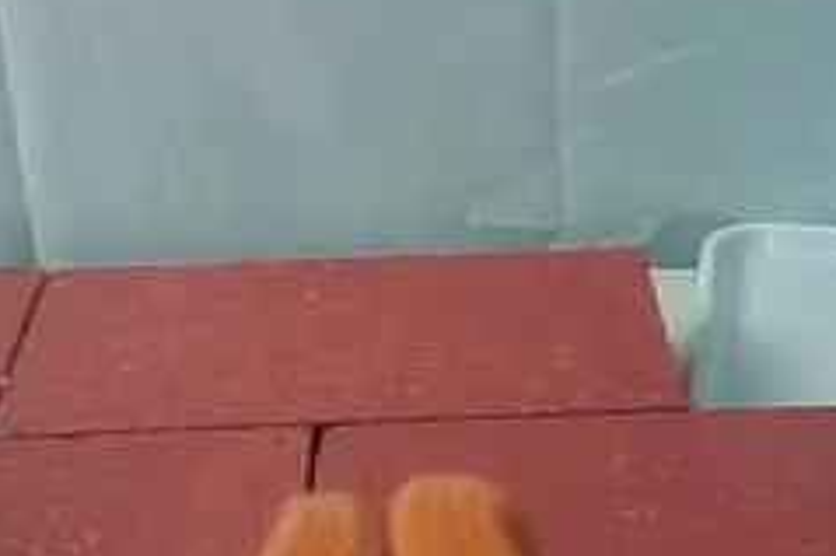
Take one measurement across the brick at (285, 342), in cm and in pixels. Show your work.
Real size ~ 23.4 cm
Opposite edges: (22, 354), (662, 326)
Apparent size = sqrt((662 - 22)**2 + (354 - 326)**2) = 641 px
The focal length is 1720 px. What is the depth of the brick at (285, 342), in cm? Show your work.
Distance from the camera = focal length * real size / apparent size = 1720 * 23.4 / 641 = 62.8 cm
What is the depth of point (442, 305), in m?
0.653
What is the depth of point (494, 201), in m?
0.793
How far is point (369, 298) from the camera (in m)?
0.657
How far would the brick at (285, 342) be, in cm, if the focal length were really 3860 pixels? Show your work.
Distance from the camera = focal length * real size / apparent size = 3860 * 23.4 / 641 = 140.9 cm
